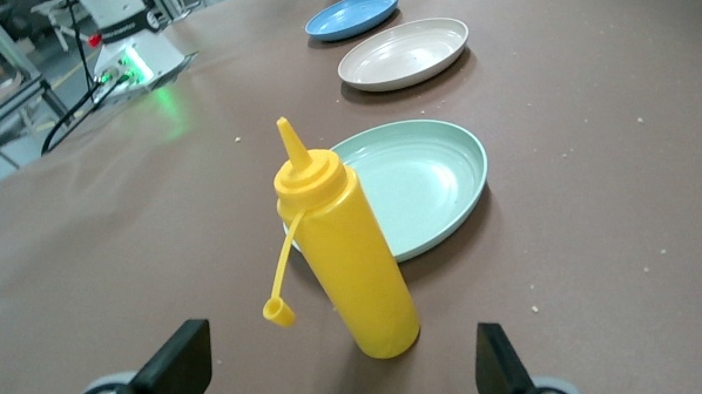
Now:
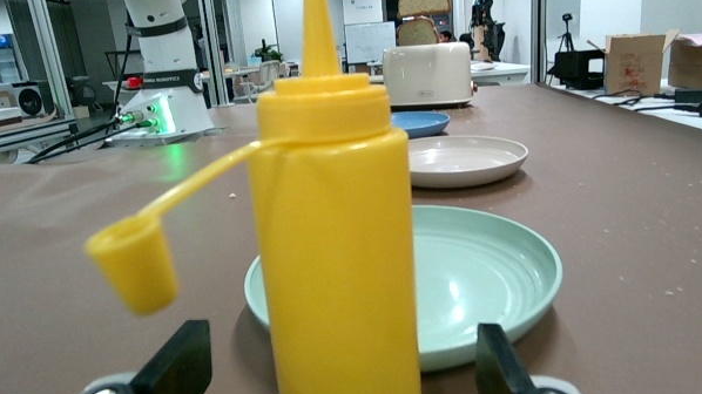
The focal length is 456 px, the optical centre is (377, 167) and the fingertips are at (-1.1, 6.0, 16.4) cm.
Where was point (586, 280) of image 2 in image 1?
[511, 156]
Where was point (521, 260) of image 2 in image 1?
[464, 155]
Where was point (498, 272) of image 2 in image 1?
[449, 167]
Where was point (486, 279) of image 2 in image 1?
[442, 175]
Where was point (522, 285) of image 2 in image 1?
[466, 174]
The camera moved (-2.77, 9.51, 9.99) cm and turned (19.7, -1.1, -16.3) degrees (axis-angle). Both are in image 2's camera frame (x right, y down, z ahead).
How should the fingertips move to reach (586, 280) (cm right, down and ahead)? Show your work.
In image 1: (511, 156)
Lens distortion: small
Without the rotation = (511, 156) rotated by (-19.7, 1.1, 16.3) degrees = (504, 360)
Parallax in x = 504 - 586 = -82 px
Pixels from centre = 504 - 377 = 127 px
Depth = (focal length · move right - pixels from centre · move ahead) / parallax = (456 · (-2.77) - 127 · 9.99) / (-82) = (-1263.12 - 1268.73) / (-82) = -2531.85 / (-82) = 30.9 cm
Right of the camera ≈ 14.3 cm
Down from the camera ≈ 7.8 cm
Offset = (right, down, depth) - fingertips = (14.3, 7.8, 30.9) - (-1.1, 6.0, 16.4) = (15.4, 1.8, 14.5) cm
Between the fingers? no
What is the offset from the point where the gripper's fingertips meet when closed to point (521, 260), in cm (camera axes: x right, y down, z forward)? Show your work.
In image 1: (464, 155)
Lens distortion: small
Without the rotation = (464, 155) rotated by (-19.7, 1.1, 16.3) degrees = (455, 344)
Parallax in y = 344 - 260 = 84 px
Pixels from centre = 344 - 167 = 177 px
Depth = (focal length · move down - pixels from centre · move ahead) / parallax = (456 · 9.51 - 177 · 9.99) / 84 = (4336.56 - 1768.23) / 84 = 2568.33 / 84 = 30.6 cm
Right of the camera = (x - centre x) · depth / focal length = (521 - 377) · 30.6 / 456 = 9.7 cm
Down from the camera = (y - centre y) · depth / focal length = (260 - 167) · 30.6 / 456 = 6.2 cm
Offset = (right, down, depth) - fingertips = (9.7, 6.2, 30.6) - (-1.1, 6.0, 16.4) = (10.8, 0.2, 14.2) cm
Between the fingers? no
